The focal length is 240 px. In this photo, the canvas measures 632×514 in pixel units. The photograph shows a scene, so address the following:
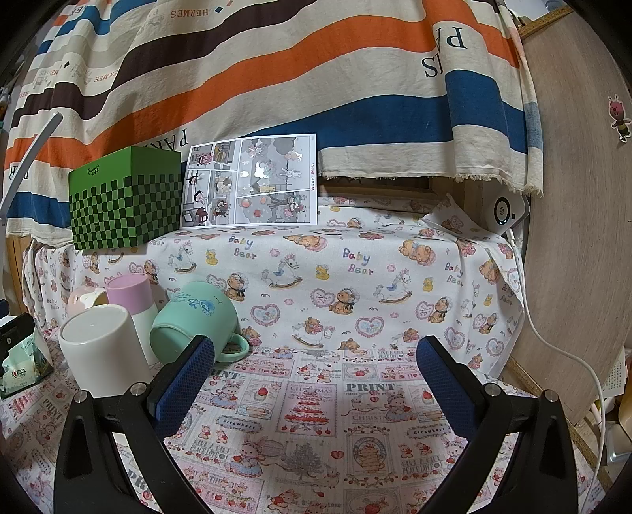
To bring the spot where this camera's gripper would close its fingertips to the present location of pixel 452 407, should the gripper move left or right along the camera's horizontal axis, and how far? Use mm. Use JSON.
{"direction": "right", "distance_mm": 48}

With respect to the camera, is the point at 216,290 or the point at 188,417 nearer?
the point at 188,417

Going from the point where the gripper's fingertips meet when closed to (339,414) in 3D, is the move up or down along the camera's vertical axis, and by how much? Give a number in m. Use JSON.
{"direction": "down", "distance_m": 0.105}

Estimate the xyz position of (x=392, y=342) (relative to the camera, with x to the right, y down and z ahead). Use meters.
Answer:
(0.103, 0.103, 0.306)

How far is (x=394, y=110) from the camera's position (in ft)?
0.819

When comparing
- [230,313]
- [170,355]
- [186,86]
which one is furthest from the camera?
[186,86]

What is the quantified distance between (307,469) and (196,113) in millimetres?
528

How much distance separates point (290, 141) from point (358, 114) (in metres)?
0.132

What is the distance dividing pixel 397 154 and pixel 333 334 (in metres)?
0.243

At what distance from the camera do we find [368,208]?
375mm

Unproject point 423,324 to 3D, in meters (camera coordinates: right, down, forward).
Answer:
(0.142, 0.076, 0.293)

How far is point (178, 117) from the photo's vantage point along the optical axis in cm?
33.3

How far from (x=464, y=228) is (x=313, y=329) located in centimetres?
28.4

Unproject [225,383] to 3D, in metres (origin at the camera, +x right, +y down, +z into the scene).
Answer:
(-0.101, 0.130, 0.236)

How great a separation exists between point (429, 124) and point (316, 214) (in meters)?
0.212

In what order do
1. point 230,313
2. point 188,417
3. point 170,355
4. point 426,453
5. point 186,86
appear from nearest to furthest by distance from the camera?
point 426,453 → point 188,417 → point 170,355 → point 230,313 → point 186,86

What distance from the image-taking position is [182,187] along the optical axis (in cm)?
35.8

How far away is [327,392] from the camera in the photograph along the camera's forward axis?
9.12 inches

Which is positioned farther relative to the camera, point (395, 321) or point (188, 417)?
point (395, 321)

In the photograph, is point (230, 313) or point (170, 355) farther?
point (230, 313)

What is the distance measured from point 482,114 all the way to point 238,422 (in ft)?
1.244

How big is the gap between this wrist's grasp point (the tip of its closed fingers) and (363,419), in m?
0.132

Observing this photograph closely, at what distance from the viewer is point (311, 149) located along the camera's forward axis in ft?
1.197

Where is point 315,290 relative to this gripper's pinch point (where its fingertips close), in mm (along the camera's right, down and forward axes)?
(-2, -8, 155)

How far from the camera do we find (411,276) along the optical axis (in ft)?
0.894

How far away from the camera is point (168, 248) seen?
272 mm

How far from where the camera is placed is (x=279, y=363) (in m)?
0.280
